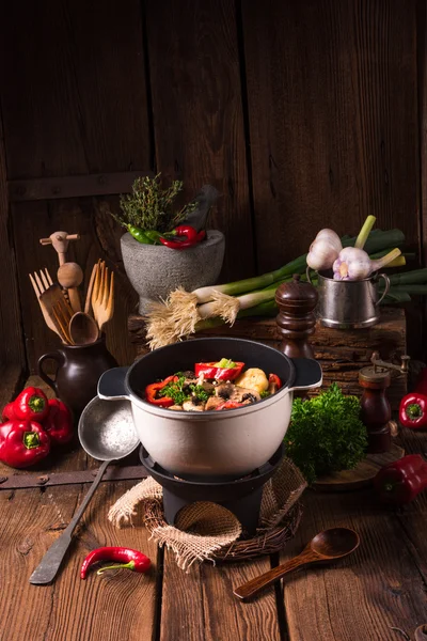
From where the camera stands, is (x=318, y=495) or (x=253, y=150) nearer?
(x=318, y=495)

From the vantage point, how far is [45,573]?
206cm

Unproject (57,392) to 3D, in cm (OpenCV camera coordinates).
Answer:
(-56, 26, 290)

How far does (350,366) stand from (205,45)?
1318 mm

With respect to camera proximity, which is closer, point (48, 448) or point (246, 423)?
point (246, 423)

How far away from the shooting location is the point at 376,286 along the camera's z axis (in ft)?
9.34

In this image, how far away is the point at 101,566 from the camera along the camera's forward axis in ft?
6.90

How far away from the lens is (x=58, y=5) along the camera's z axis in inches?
118

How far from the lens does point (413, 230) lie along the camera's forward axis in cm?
326

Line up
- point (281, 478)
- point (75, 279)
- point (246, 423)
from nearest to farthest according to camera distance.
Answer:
point (246, 423) < point (281, 478) < point (75, 279)

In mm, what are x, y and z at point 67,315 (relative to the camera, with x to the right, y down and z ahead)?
(-520, -17, 2906)

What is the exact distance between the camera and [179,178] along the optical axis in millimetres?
3209

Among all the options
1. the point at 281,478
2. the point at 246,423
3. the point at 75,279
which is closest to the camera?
the point at 246,423

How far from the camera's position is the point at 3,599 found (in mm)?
1984

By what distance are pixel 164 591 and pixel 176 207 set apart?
5.48 feet

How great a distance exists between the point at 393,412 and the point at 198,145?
1.26 m

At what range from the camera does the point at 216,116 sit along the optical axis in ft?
10.3

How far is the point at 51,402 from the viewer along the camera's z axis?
281 cm

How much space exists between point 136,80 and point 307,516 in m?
1.76

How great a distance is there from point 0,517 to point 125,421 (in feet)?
1.56

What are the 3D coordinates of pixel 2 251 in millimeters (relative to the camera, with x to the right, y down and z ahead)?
(-849, -277, 3283)

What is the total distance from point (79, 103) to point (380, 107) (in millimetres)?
1155
